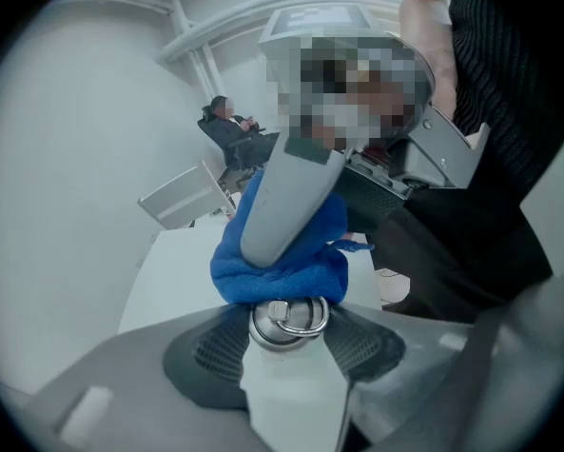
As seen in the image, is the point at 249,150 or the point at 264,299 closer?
the point at 264,299

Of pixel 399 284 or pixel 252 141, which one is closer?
pixel 399 284

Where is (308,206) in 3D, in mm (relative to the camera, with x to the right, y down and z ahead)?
(14, -10, 75)

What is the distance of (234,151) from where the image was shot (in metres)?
1.429

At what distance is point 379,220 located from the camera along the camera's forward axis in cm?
11.6

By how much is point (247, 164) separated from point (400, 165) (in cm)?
166.9

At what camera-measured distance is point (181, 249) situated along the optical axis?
319mm

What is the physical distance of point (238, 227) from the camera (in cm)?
10.3

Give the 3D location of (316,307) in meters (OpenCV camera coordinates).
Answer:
(0.022, 0.053, 0.083)

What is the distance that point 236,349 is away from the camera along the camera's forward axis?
68 millimetres

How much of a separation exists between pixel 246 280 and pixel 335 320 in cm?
6.6

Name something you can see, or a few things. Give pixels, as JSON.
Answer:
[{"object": "drink container", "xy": [293, 410]}]

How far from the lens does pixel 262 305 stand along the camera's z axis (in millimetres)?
87

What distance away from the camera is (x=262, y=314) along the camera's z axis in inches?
3.34

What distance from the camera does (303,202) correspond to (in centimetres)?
7.4

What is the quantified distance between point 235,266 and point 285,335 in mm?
59

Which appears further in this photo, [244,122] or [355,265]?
[244,122]

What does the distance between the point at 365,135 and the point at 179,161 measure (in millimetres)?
1863
